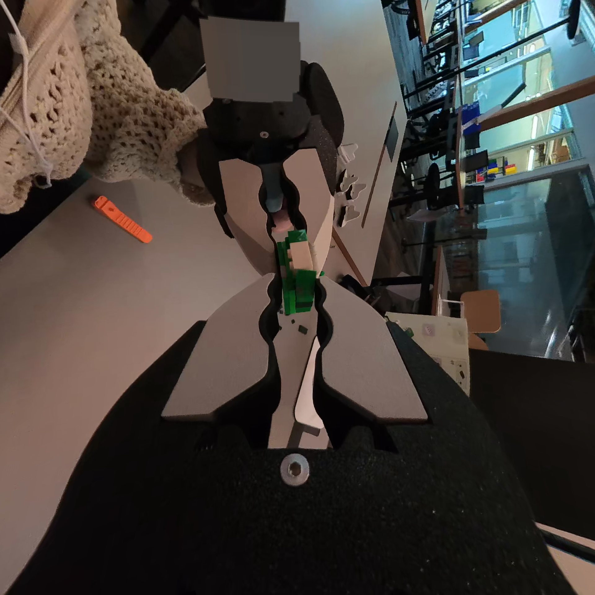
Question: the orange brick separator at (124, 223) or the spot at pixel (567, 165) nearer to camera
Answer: orange brick separator at (124, 223)

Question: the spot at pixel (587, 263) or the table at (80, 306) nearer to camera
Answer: table at (80, 306)

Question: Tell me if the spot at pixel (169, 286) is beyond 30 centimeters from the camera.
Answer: Yes.

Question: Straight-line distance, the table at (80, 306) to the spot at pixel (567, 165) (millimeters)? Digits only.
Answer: 6775

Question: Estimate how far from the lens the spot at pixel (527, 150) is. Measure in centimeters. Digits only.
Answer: 486.1

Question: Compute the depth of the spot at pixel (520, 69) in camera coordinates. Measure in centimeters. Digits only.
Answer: 453.4

